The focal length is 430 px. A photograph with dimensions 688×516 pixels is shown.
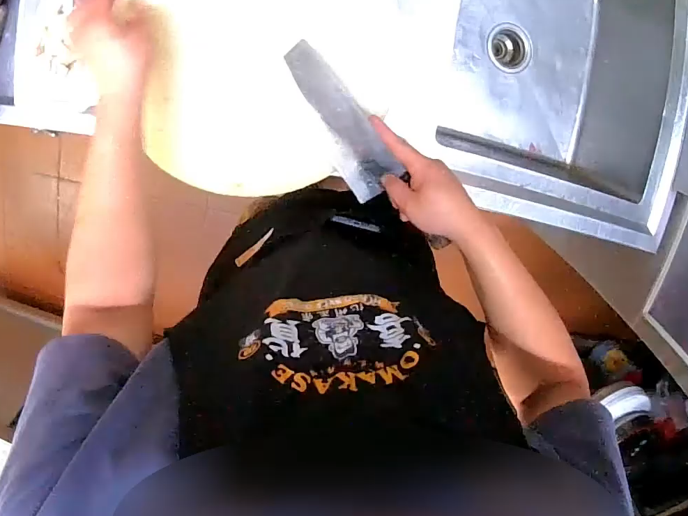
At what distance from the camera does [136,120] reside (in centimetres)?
37.7

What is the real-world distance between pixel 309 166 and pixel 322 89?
0.102 meters

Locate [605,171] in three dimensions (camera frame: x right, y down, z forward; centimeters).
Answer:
(57.5, -16.8, 78.8)

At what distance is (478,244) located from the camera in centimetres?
44.8

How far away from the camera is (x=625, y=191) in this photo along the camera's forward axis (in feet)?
2.482

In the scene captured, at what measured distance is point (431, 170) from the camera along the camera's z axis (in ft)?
1.514

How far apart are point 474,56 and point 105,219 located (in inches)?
30.45

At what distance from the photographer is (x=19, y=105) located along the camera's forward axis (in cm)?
49.5

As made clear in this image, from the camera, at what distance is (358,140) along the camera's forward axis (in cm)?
50.4

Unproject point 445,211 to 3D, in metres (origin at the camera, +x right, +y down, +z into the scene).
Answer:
(0.111, -0.049, 0.454)

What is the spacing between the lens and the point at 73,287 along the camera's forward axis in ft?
1.137

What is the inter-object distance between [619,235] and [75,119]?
35.88 inches

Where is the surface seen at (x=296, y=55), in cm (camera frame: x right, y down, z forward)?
(-5.1, -24.0, 46.7)

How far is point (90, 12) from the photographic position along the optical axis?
0.326 m

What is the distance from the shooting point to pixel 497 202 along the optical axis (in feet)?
2.063
